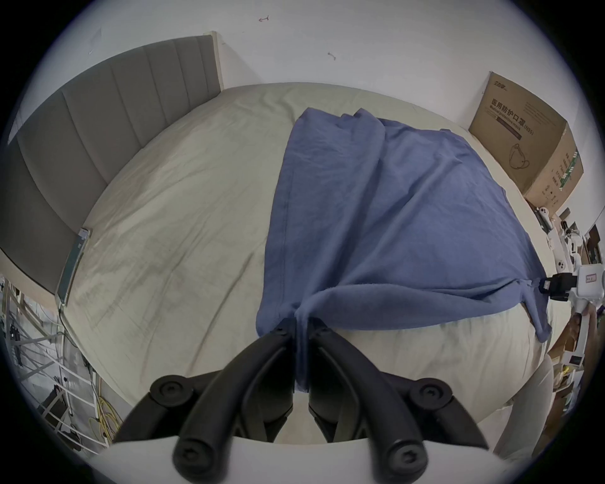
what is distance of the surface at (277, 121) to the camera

roughly 34.5 cm

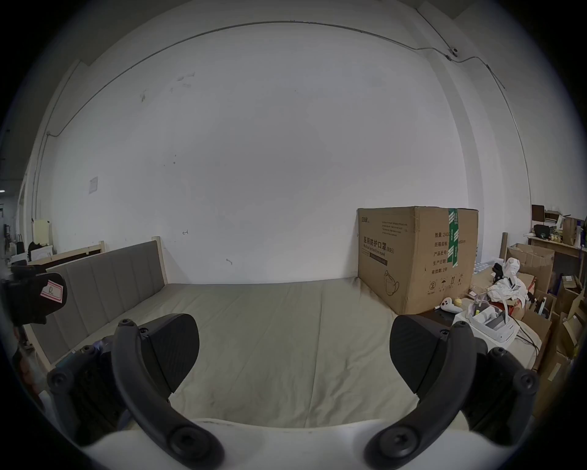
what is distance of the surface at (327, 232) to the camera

roughly 117.9 cm

